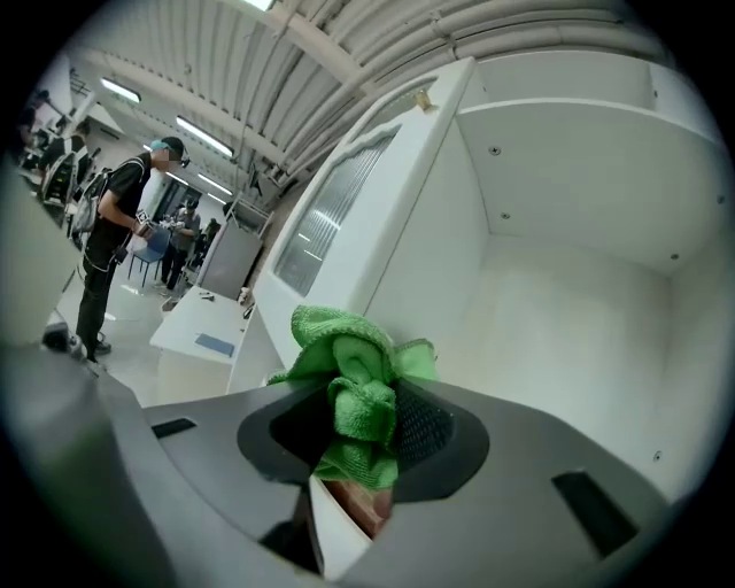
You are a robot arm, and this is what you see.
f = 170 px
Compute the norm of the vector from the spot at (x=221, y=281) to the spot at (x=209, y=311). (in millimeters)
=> Just about 966 millimeters.
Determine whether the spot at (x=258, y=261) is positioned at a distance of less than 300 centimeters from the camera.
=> Yep.
